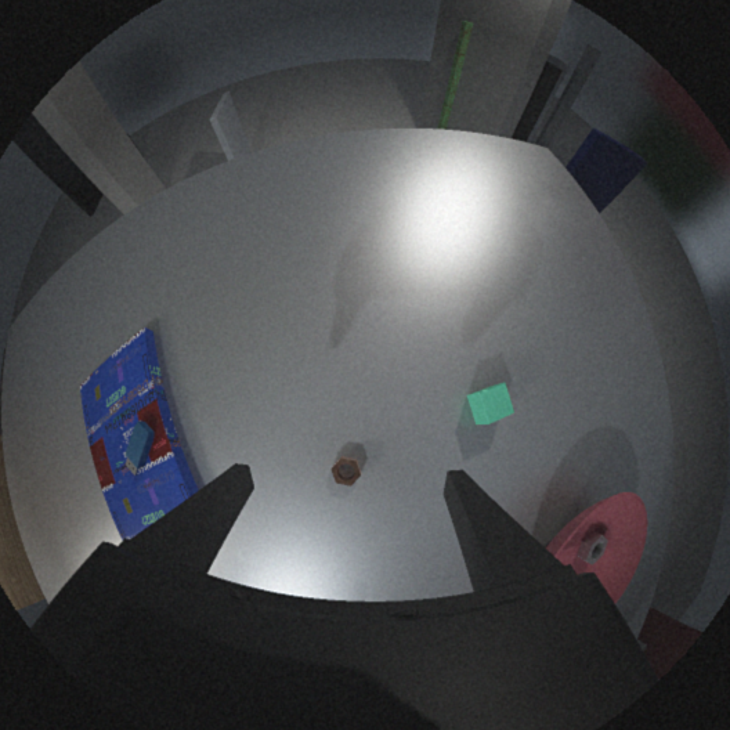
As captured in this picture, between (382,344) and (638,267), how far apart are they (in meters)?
2.43

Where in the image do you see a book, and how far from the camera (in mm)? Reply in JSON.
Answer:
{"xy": [109, 430], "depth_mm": 146}

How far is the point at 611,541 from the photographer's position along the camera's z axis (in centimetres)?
12.4

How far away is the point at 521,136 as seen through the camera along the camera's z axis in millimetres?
689

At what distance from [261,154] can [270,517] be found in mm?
356

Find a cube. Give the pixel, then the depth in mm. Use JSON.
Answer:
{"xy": [491, 404], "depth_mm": 144}

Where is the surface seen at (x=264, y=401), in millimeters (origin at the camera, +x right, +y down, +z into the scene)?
(-66, 24, 165)

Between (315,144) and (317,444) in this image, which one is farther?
(315,144)

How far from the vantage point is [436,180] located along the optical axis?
20.8cm

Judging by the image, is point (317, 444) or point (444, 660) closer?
point (444, 660)

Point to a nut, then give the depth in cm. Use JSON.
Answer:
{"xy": [346, 479], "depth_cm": 15.1}

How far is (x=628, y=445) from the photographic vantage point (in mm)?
155

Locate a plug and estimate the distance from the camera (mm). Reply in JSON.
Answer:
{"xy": [138, 447], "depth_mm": 136}

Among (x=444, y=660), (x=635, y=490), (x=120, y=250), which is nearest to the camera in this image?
(x=444, y=660)

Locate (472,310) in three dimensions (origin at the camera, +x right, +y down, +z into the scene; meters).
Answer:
(0.078, -0.040, 0.178)

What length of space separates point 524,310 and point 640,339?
18.2cm

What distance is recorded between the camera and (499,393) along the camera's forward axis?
14.6 centimetres

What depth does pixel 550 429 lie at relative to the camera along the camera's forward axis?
0.16 meters

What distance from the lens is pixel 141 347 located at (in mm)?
160

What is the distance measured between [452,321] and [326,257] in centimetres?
10.3

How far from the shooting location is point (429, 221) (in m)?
0.20

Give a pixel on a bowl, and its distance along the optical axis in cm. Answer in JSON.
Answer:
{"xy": [611, 530], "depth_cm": 12.7}
